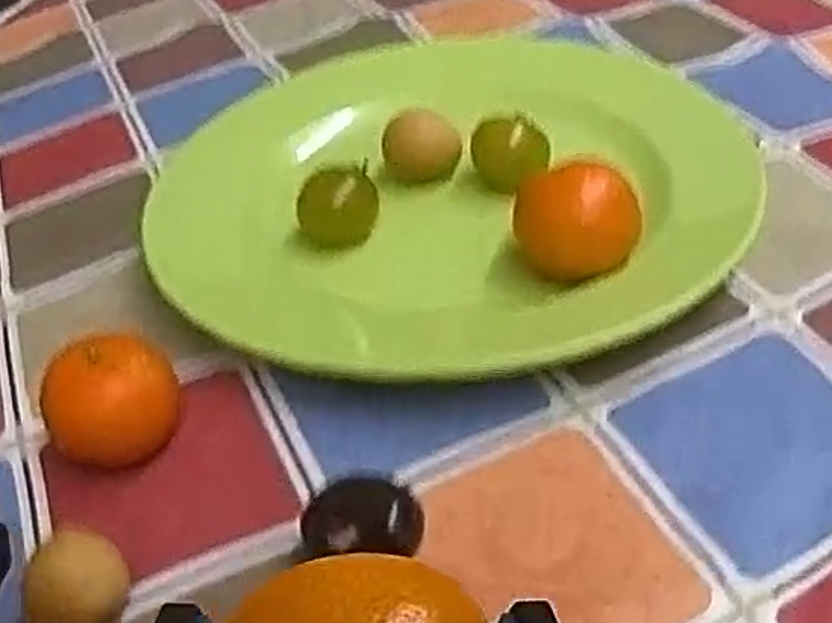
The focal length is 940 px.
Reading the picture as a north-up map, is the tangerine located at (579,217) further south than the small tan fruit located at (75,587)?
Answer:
No
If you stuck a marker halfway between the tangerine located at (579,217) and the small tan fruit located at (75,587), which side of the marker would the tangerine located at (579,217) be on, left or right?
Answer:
Right
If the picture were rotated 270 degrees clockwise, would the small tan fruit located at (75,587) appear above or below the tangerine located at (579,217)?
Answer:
Below
